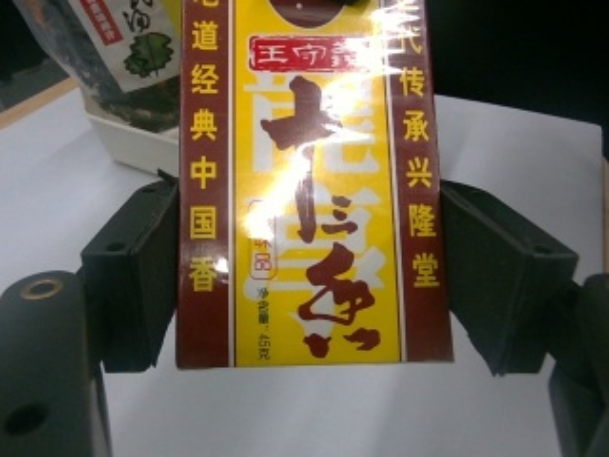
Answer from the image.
1. What's the distance from my viewpoint to the spot at (x=77, y=395) in m? A rough figure will do.
0.04
2. What's the distance from my viewpoint to the box seen at (x=316, y=191) in m? A rough figure will do.
0.08
3. What's the distance from my viewpoint to the spot at (x=99, y=37) in m? A rough figure will do.
0.26
